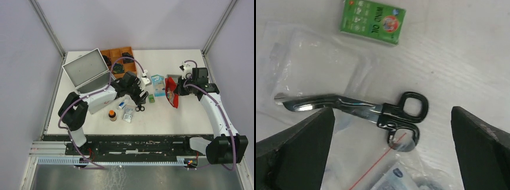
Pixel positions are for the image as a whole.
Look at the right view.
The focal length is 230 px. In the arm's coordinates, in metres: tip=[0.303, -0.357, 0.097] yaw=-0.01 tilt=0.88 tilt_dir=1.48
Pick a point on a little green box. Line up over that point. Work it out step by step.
Little green box: pixel (372, 27)
Spot straight below the gripper: (384, 100)
Offset right in the picture ≈ -0.012 m
Offset up in the picture ≈ 0.070 m
Picture right, in the arm's axes = (cos(yaw), sin(yaw)) = (cos(-0.01), sin(-0.01)) = (1.000, -0.010)
Picture up, in the arm's axes = (-sin(yaw), cos(yaw)) = (0.010, 1.000)
Move = offset right × picture right + offset up × picture up = -0.012 × (1.000, -0.010) + 0.070 × (0.010, 1.000) = (-0.011, 0.070) m
Goal = tip + move = (0.303, -0.357) + (-0.011, 0.070) = (0.292, -0.287) m
Distance to move = √((-0.011)² + 0.070²) = 0.071 m
Lined up to begin with (within 0.02 m)? 0.071 ≥ 0.02, so no
